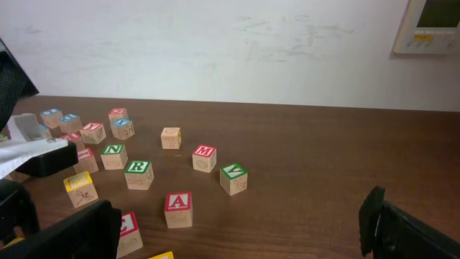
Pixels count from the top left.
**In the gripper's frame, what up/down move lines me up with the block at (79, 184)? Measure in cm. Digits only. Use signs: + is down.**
12.4

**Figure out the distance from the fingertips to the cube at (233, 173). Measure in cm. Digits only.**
23.6

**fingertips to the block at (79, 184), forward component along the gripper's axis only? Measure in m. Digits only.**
0.176

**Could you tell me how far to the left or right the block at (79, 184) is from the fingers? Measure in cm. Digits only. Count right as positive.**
-19.8

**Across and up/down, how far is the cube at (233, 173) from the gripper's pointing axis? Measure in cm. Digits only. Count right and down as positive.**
[0.7, 12.3]

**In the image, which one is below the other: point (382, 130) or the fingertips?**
the fingertips

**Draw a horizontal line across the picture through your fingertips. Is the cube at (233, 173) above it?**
yes

